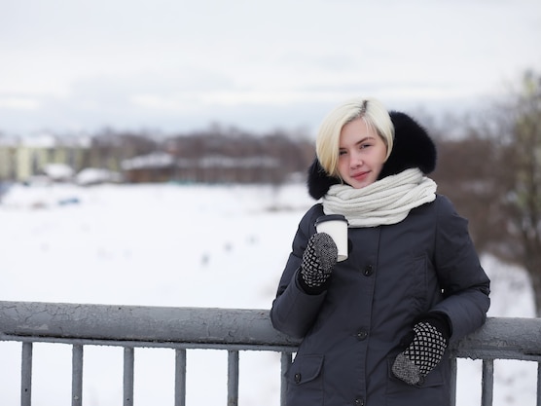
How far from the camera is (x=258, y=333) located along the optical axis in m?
2.48

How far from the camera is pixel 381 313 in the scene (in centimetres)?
220

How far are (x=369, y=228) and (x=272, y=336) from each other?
1.87 feet

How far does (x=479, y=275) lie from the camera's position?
7.43 feet

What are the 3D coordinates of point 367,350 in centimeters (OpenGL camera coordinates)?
(33, -50, -218)

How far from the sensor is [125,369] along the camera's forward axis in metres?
2.57

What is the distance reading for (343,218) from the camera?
7.09 feet

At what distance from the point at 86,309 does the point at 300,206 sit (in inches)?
2268

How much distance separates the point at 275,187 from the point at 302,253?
7024 cm

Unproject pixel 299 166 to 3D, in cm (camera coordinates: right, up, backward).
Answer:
(353, 442, -7947)

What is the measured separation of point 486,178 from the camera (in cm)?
2408

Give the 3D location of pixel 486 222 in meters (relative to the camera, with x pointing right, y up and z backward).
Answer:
(7.64, -0.69, -22.89)

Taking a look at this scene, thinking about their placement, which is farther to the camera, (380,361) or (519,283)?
(519,283)

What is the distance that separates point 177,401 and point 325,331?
707mm

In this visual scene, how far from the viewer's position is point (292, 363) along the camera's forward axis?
7.85 feet

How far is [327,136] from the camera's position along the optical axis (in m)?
2.39

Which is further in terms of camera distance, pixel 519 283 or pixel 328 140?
pixel 519 283

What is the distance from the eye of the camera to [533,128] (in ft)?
73.0

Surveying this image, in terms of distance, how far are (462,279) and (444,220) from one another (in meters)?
0.22

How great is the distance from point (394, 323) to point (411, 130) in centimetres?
70
